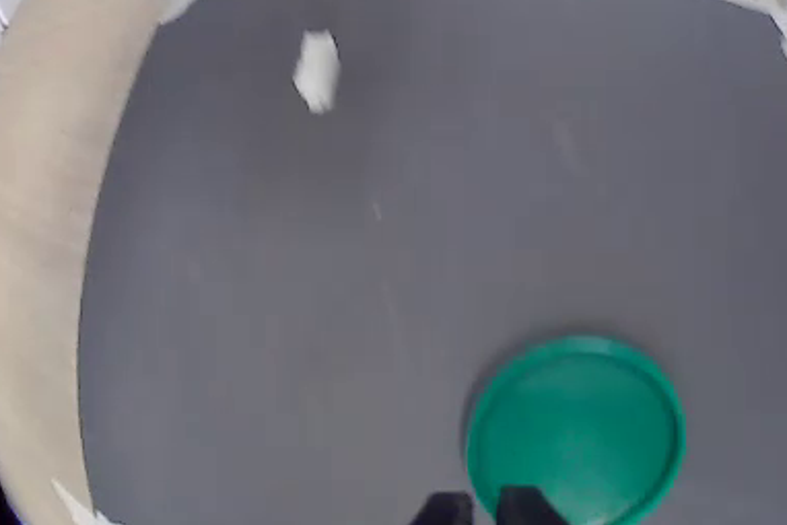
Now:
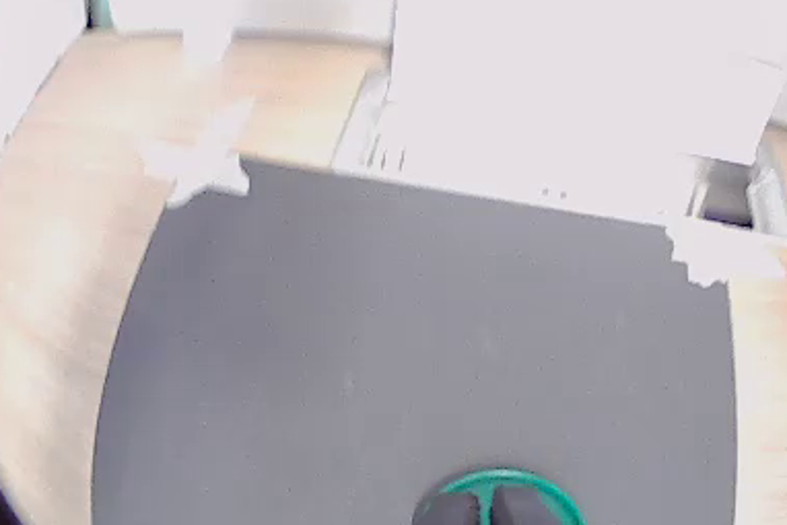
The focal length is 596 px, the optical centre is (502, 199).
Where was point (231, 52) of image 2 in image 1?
out of view
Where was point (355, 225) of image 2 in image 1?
[387, 3]
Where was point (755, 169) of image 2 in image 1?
out of view
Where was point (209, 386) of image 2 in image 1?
[195, 241]
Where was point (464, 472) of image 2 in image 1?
[528, 338]
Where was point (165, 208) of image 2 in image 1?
[159, 27]
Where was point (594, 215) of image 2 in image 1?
out of view
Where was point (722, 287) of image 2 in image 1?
out of view
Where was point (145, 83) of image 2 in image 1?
out of view
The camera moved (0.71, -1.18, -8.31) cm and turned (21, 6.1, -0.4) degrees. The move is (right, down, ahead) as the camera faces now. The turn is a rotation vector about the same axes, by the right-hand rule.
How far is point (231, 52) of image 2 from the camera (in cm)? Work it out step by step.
In image 1: out of view, so can't triangulate
Depth by eye ≈ 45.4 cm
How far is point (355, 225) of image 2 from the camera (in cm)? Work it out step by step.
In image 1: (387, 3)
Lens distortion: too large to triangulate
Depth by eye ≈ 36.0 cm
